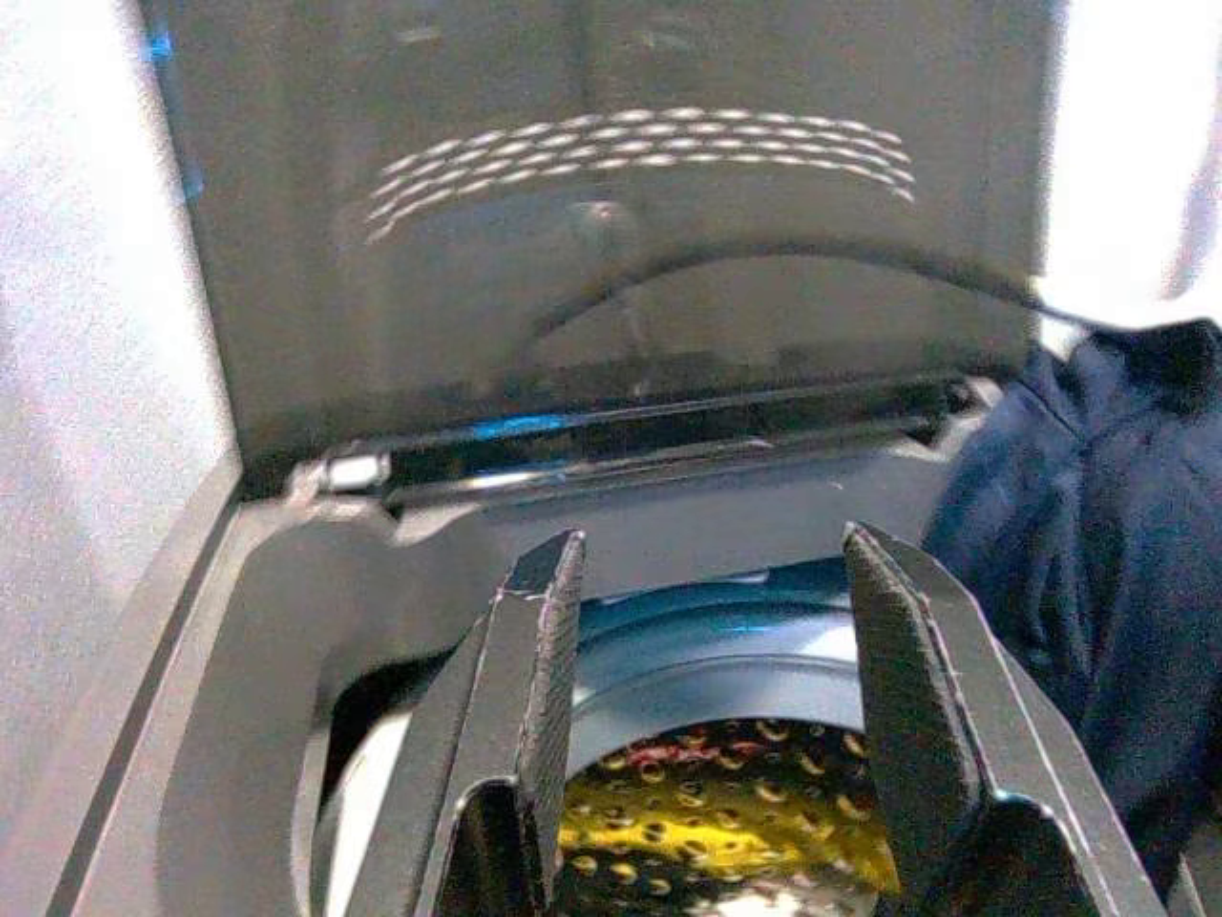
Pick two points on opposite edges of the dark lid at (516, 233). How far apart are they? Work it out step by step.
Actual span: about 42.2 cm
Edges: (197, 233), (1035, 233)
Span in pixels = 1035 - 197 = 838 px
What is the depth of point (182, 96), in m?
0.32
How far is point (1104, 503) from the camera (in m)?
0.35
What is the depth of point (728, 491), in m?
0.42
